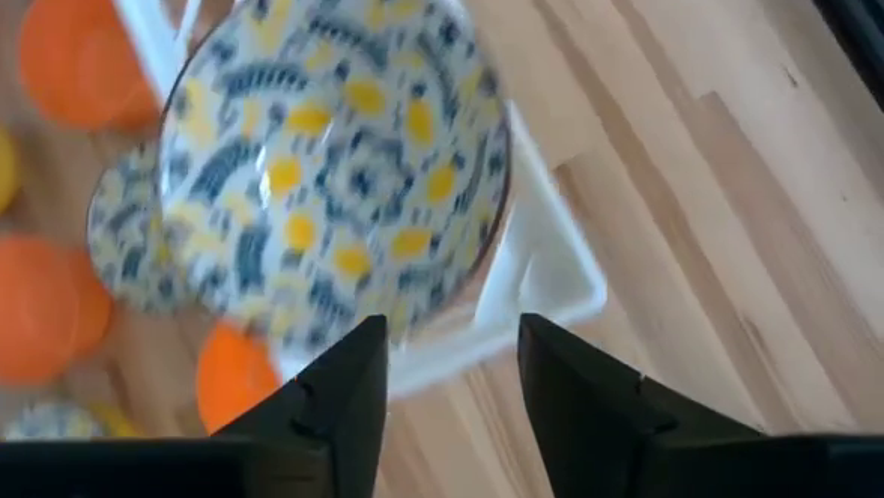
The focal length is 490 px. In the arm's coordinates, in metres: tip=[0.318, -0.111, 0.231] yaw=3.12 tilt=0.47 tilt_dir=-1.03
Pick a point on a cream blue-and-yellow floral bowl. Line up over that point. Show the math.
Cream blue-and-yellow floral bowl: at (334, 142)
Where the gripper would land: (500, 304)
Error right in the image: about -0.063 m
Error up in the image: about 0.065 m
Image right, in the arm's axes = (cos(yaw), sin(yaw)) = (cos(3.12), sin(3.12)) = (-1.000, 0.022)
Image up, in the arm's axes = (-sin(yaw), cos(yaw)) = (-0.022, -1.000)
Move = error right * image right + error up * image up = -0.063 * (-1.000, 0.022) + 0.065 * (-0.022, -1.000) = (0.062, -0.066) m
Goal = tip + move = (0.318, -0.111) + (0.062, -0.066) = (0.380, -0.177) m
Distance to move = sqrt(0.062^2 + (-0.066)^2) = 0.091 m
Lined up before moving (within 0.02 m)? 0.091 >= 0.02, so no
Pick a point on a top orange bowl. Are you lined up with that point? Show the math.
Top orange bowl: at (83, 81)
Where the gripper would land: (500, 304)
Error right in the image: about -0.359 m
Error up in the image: about 0.170 m
Image right, in the arm's axes = (cos(yaw), sin(yaw)) = (cos(3.12), sin(3.12)) = (-1.000, 0.022)
Image up, in the arm's axes = (-sin(yaw), cos(yaw)) = (-0.022, -1.000)
Move = error right * image right + error up * image up = -0.359 * (-1.000, 0.022) + 0.170 * (-0.022, -1.000) = (0.355, -0.178) m
Goal = tip + move = (0.318, -0.111) + (0.355, -0.178) = (0.673, -0.289) m
Distance to move = sqrt(0.355^2 + (-0.178)^2) = 0.397 m
Lined up (within 0.02 m)? 0.397 >= 0.02, so no
